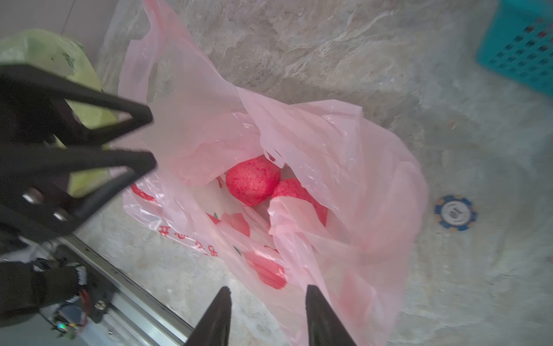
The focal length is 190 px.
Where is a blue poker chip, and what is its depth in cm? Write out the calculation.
Position in the image: (456, 213)
Edges: (453, 227), (458, 195)
Apparent span = √((458 - 453)² + (227 - 195)²) = 32 px
Real span ≈ 3.8 cm
Depth = focal length × real span / apparent span = 190 × 3.8 / 32 = 22.6 cm
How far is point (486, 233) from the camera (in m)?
0.23
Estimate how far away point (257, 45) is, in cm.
36.5
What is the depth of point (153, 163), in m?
0.16
